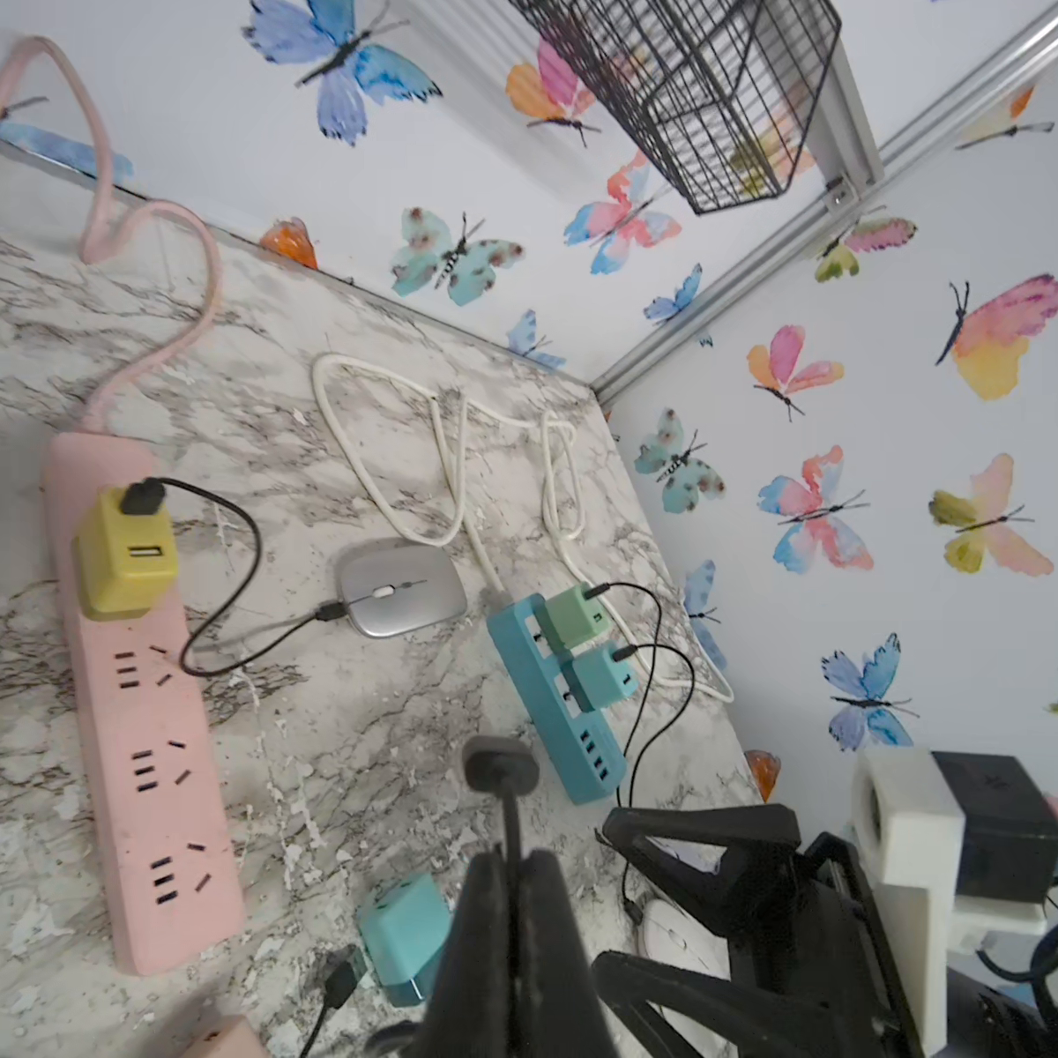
**Question:** If someone behind the camera can't find the silver wireless mouse, should I say check to the left or right of the yellow charger?
**Answer:** right

**Question:** Moving the center of a region of interest from the silver wireless mouse over to the yellow charger, is the horizontal move to the right or left?
**Answer:** left

**Question:** If they were exactly equal in size, which would fill more of the frame: the silver wireless mouse or the yellow charger?
**Answer:** the yellow charger

